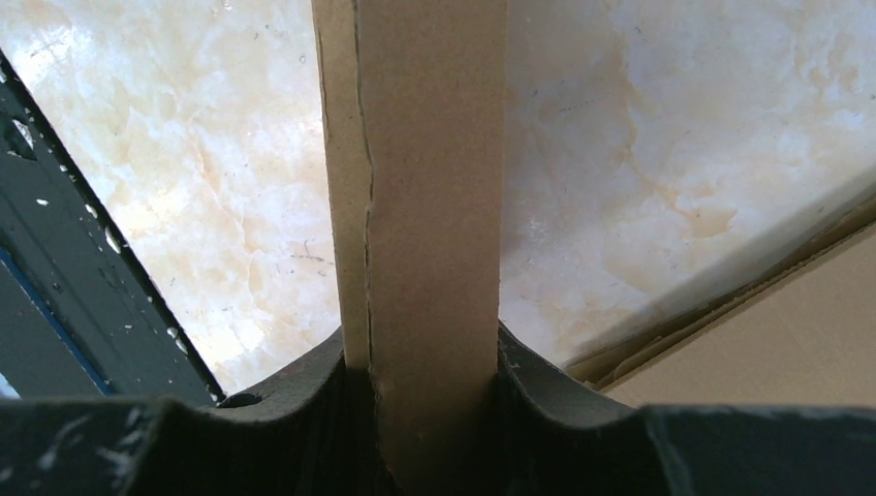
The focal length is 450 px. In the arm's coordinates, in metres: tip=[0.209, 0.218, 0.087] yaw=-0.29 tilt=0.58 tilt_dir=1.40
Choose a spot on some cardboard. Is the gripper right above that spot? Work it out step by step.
Cardboard: pixel (411, 54)
Going straight down, the gripper lands at: (426, 312)
Error right in the picture ≈ 0.004 m
Error up in the picture ≈ 0.072 m
Picture right, in the arm's axes = (cos(yaw), sin(yaw)) = (cos(-0.29), sin(-0.29)) = (0.958, -0.286)
Picture up, in the arm's axes = (-sin(yaw), cos(yaw)) = (0.286, 0.958)
Move = error right * picture right + error up * picture up = 0.004 * (0.958, -0.286) + 0.072 * (0.286, 0.958) = (0.024, 0.068) m
New position = tip + move = (0.209, 0.218) + (0.024, 0.068) = (0.233, 0.286) m
Length of the move = sqrt(0.024^2 + 0.068^2) = 0.072 m
Lined up (within 0.02 m)? 0.072 >= 0.02, so no
